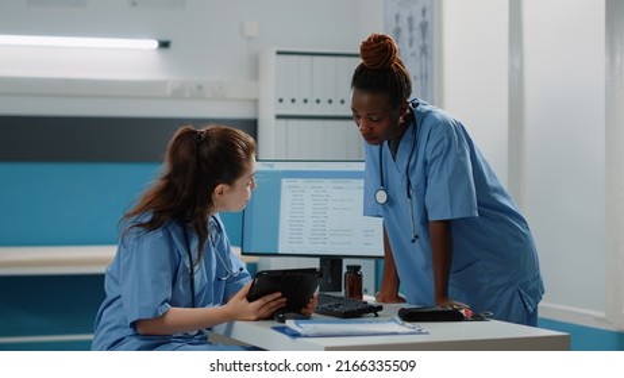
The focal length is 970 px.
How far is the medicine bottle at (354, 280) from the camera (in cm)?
260.7
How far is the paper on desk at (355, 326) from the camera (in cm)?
191.0
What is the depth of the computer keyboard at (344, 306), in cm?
224.5
